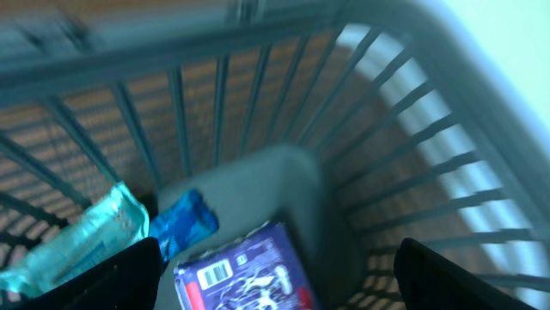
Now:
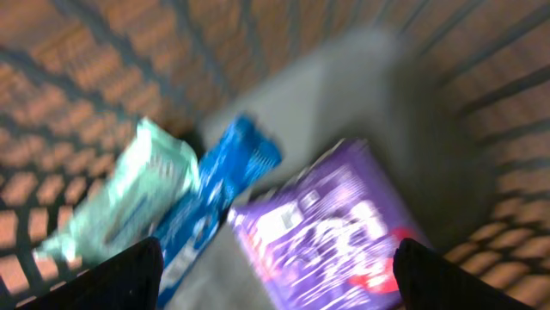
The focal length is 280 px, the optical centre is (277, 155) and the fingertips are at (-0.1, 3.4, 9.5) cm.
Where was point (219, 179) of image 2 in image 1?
[166, 237]
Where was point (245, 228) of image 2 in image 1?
[185, 279]
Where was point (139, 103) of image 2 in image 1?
[117, 164]
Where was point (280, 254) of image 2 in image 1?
[211, 301]
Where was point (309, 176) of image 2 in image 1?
[243, 243]
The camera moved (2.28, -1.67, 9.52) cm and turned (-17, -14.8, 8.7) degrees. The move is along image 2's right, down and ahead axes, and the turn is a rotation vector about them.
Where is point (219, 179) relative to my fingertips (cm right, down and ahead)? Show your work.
Match in image 1: (166, 237)
Lens distortion: small
Corrected for the turn = (166, 237) rotated by (17, 14.8, -8.7) degrees = (253, 158)
Shift in x = 253 - 219 = 34 px
Pixels from centre = 253 - 277 = -24 px
Depth = (focal length * move right - pixels from centre * move ahead) / shift = (280 * 2.28 - (-24) * 9.52) / 34 = (638.4 - (-228.48)) / 34 = 866.88 / 34 = 25.5 cm
Right of the camera = (x - centre x) * depth / focal length = (219 - 277) * 25.5 / 280 = -5.3 cm
Down from the camera = (y - centre y) * depth / focal length = (179 - 155) * 25.5 / 280 = 2.2 cm
Offset = (right, down, depth) - fingertips = (-5.3, 2.2, 25.5) - (-0.1, 3.4, 9.5) = (-5.2, -1.2, 16.0) cm
Between the fingers? no
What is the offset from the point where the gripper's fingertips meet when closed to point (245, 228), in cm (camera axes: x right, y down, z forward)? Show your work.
Match in image 1: (185, 279)
Lens distortion: small
Corrected for the turn = (185, 279) rotated by (17, 14.8, -8.7) degrees = (276, 191)
Shift in y = 191 - 228 = -37 px
Pixels from centre = 191 - 155 = 36 px
Depth = (focal length * move down - pixels from centre * move ahead) / shift = (280 * (-1.67) - 36 * 9.52) / (-37) = (-467.6 - 342.72) / (-37) = -810.32 / (-37) = 21.9 cm
Right of the camera = (x - centre x) * depth / focal length = (245 - 277) * 21.9 / 280 = -2.5 cm
Down from the camera = (y - centre y) * depth / focal length = (228 - 155) * 21.9 / 280 = 5.7 cm
Offset = (right, down, depth) - fingertips = (-2.5, 5.7, 21.9) - (-0.1, 3.4, 9.5) = (-2.4, 2.3, 12.4) cm
Between the fingers? no
